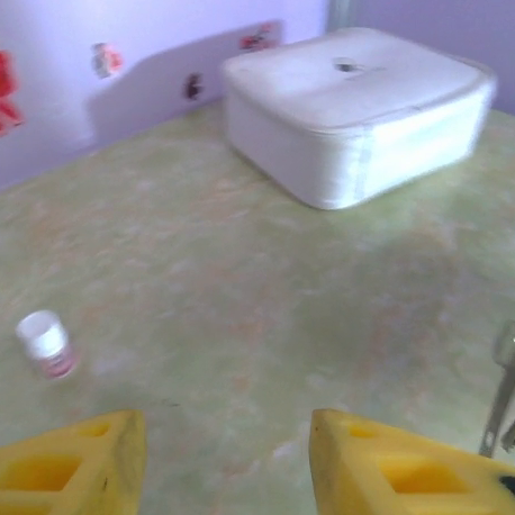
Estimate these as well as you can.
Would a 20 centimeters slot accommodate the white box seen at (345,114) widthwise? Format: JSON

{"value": false}

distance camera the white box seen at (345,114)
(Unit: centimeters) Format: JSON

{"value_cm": 42.7}

